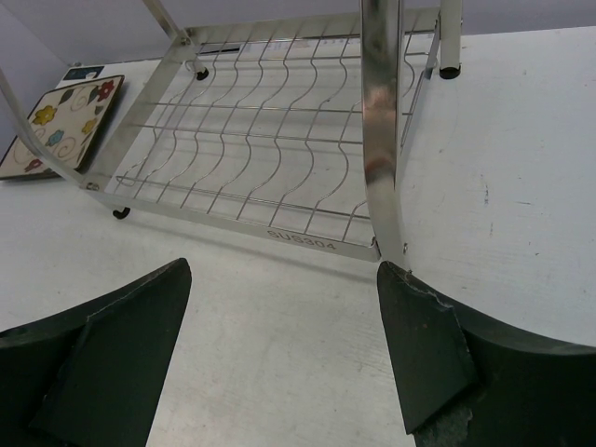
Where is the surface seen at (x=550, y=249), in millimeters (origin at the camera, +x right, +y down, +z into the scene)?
(214, 17, 306)

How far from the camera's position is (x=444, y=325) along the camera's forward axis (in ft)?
0.27

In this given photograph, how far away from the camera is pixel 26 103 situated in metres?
0.74

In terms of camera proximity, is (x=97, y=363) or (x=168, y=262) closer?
(x=97, y=363)

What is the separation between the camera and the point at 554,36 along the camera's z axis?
1.332ft

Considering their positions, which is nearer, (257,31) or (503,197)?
(503,197)

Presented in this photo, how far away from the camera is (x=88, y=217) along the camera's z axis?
0.52 meters

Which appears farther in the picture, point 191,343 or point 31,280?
point 31,280

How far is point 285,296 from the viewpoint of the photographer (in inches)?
14.36

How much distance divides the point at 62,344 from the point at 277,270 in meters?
0.31

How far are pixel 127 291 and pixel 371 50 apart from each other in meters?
0.15

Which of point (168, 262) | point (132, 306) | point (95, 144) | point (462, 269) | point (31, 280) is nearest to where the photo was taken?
point (132, 306)

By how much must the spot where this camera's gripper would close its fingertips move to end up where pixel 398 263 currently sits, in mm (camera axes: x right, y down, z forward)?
(89, 12, 152)

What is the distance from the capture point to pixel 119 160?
475 millimetres

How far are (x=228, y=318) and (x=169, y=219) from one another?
0.548ft

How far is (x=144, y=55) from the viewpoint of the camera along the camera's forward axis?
69.8cm

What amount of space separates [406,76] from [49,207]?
0.56 meters

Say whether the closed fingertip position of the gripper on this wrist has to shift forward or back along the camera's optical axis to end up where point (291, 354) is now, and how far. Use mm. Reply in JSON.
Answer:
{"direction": "forward", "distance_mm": 186}

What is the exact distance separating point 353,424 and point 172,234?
29.8cm

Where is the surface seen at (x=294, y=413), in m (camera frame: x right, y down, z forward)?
(-0.003, 0.158, 0.312)

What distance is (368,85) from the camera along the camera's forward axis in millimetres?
186

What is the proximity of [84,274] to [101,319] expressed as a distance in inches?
17.81

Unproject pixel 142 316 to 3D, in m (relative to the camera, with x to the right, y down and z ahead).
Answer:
(-0.045, 0.025, 0.105)

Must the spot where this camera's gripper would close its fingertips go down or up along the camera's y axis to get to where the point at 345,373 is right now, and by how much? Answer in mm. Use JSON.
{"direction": "down", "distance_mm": 108}

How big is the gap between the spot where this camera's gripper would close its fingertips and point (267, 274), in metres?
0.24

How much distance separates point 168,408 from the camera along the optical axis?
0.35 meters

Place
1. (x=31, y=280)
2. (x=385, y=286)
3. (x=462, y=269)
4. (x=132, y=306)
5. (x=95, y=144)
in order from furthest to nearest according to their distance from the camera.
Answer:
(x=95, y=144), (x=31, y=280), (x=462, y=269), (x=385, y=286), (x=132, y=306)
